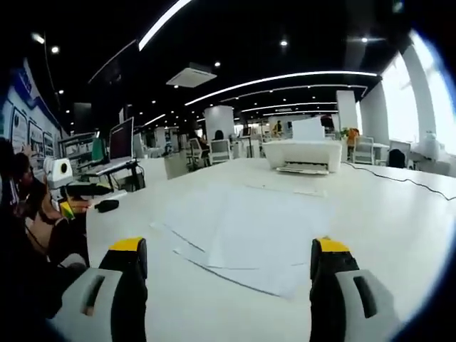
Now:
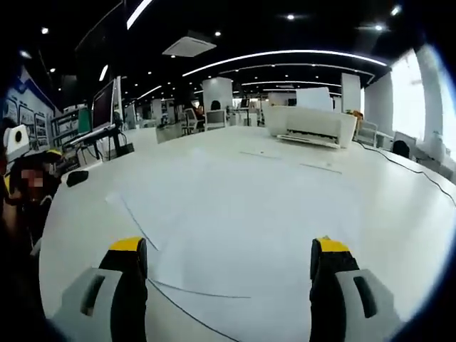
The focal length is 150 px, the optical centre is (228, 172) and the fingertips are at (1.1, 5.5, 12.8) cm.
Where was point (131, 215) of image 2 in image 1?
[180, 237]
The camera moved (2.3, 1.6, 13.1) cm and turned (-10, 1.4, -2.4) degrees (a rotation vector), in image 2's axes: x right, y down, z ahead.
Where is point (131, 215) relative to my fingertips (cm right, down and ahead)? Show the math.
In image 1: (180, 237)
Lens distortion: too large to triangulate
Depth ≈ 19.0 cm
Right of the camera ≈ -15.0 cm
Down from the camera ≈ 6.7 cm
From the fingertips = (right, down, depth) - fingertips = (-15.0, 6.7, 19.0) - (1.1, 5.5, 12.8) = (-16.1, 1.2, 6.2) cm
Is that point where the fingertips would close? no
